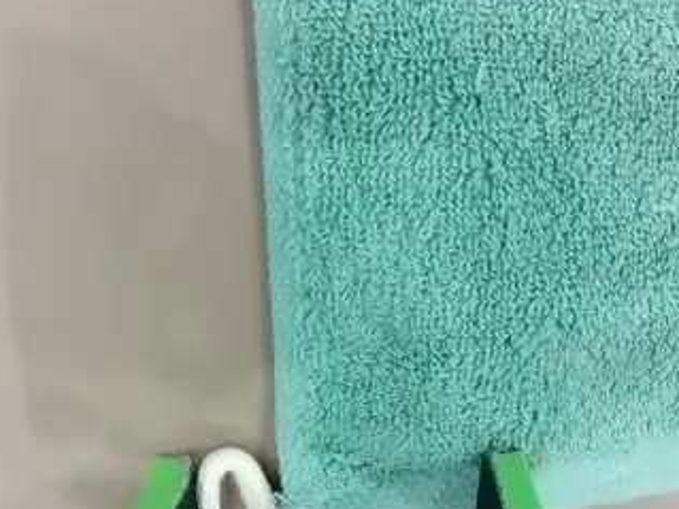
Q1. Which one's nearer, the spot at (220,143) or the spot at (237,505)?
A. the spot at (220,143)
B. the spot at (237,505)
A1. A

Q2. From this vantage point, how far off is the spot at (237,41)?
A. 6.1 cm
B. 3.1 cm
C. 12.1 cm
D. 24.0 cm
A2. C

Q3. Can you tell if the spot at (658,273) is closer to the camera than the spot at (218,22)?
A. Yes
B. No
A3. B

